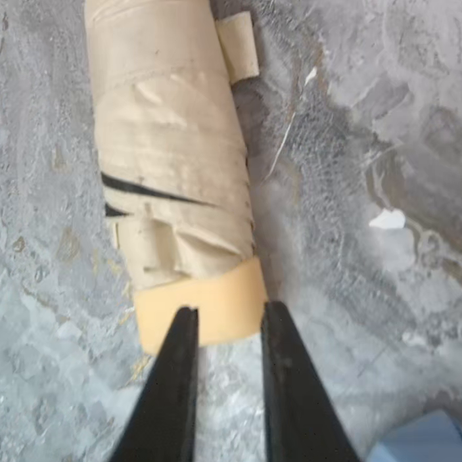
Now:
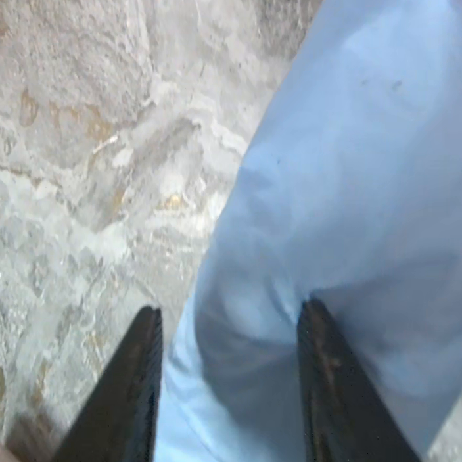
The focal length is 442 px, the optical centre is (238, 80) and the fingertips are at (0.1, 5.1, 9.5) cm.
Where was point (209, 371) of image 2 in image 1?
out of view
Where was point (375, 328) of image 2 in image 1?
out of view
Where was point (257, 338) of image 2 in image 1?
out of view
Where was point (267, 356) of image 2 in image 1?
out of view
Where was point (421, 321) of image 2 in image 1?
out of view
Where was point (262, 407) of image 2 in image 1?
out of view
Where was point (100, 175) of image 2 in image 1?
[127, 336]
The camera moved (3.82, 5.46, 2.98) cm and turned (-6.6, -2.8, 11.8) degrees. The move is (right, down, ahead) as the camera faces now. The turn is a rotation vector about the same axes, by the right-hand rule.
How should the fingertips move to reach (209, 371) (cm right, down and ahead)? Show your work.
Match in image 1: out of view, so can't triangulate
Estimated depth ≈ 9.7 cm
Right of the camera ≈ -0.6 cm
Down from the camera ≈ 6.0 cm
Offset = (right, down, depth) - fingertips = (-0.6, 6.0, 9.7) - (0.1, 5.1, 9.5) = (-0.7, 0.9, 0.2) cm
If I closed now, would that point be between the fingertips? yes
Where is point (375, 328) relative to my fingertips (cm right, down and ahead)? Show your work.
Match in image 1: out of view, so can't triangulate
Estimated depth ≈ 9.0 cm
Right of the camera ≈ 2.8 cm
Down from the camera ≈ 4.7 cm
Offset = (right, down, depth) - fingertips = (2.8, 4.7, 9.0) - (0.1, 5.1, 9.5) = (2.7, -0.4, -0.5) cm
If I closed now, would that point be between the fingertips? maybe
